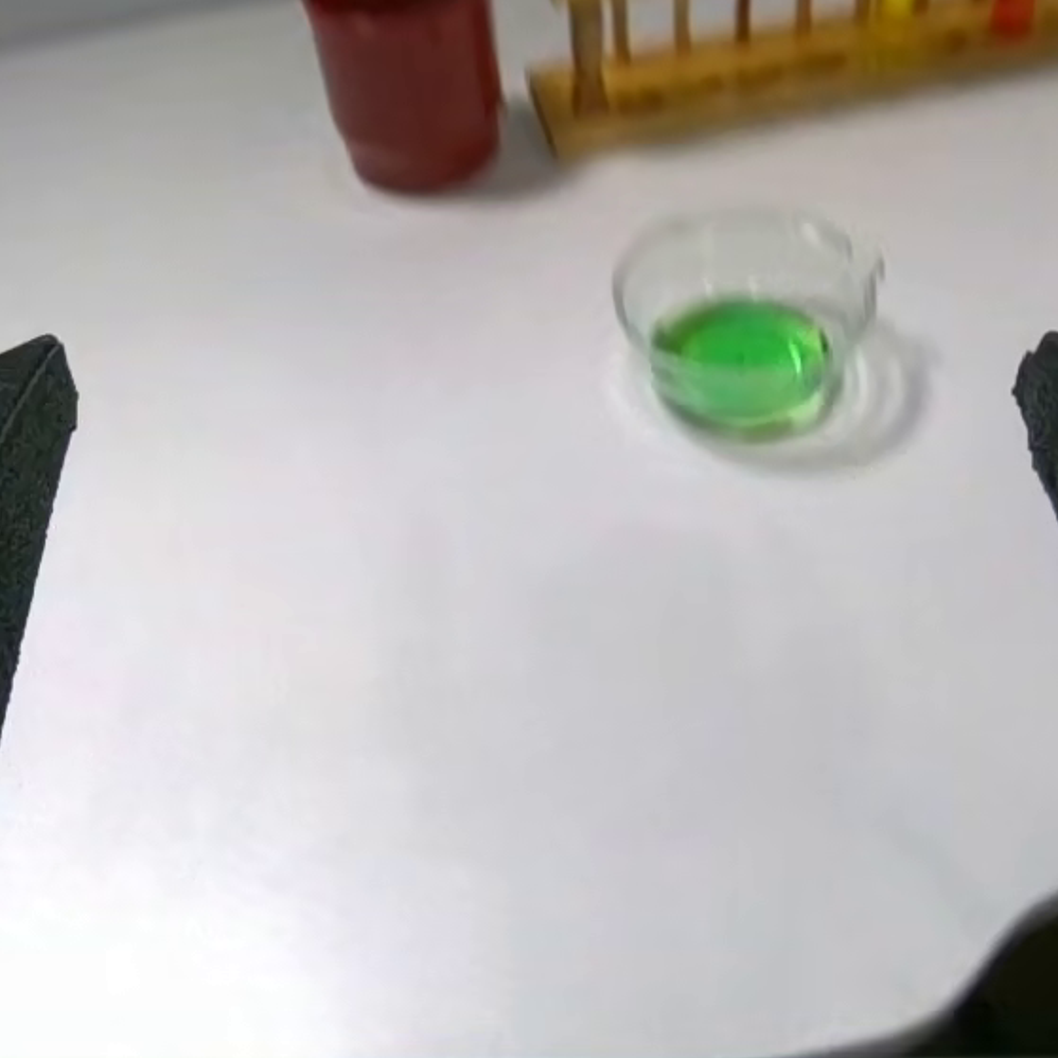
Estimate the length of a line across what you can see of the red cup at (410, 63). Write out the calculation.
Physical size ~ 7.1 cm
Edge pixels: (325, 73), (494, 55)
Size in the image = sqrt((494 - 325)**2 + (73 - 55)**2) = 170 px
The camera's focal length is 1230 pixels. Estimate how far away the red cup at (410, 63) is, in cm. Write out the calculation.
Distance from the camera = focal length * physical size / size in the image = 1230 * 7.1 / 170 = 51.4 cm
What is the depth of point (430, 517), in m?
0.41
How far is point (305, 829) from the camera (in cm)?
33.9
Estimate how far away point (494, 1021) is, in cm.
29.7
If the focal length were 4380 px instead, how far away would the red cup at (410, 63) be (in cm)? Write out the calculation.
Distance from the camera = focal length * physical size / size in the image = 4380 * 7.1 / 170 = 182.9 cm
